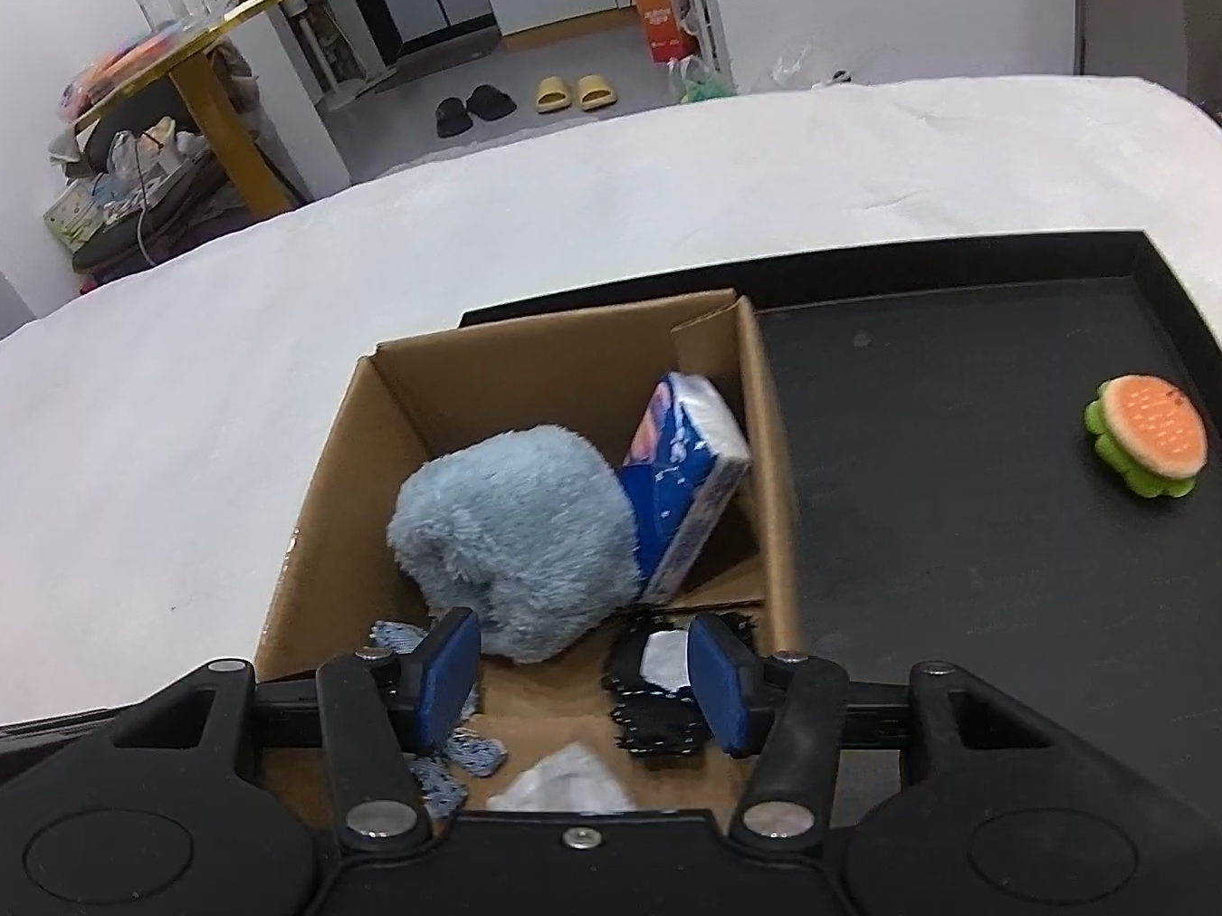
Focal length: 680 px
Right or left: which way would the small burger-shaped toy need to move to be horizontally centred in the frame? Format: JSON
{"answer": "left"}
Is the measured width of the fluffy blue-grey plush above 4 cm? Format: JSON
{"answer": true}
To bring the black tray located at 969,529 to the blue tissue pack, is the motion to the right or to the left in the image? Format: JSON
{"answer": "left"}
From the blue tissue pack located at 682,472, in which camera directions and by how much does the fluffy blue-grey plush located at 516,529 lie? Left/right, up/down, forward/back please. [centimetres] Positive means right and down and forward. Format: JSON
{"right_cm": -5.3, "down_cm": 1.7, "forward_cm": -1.2}
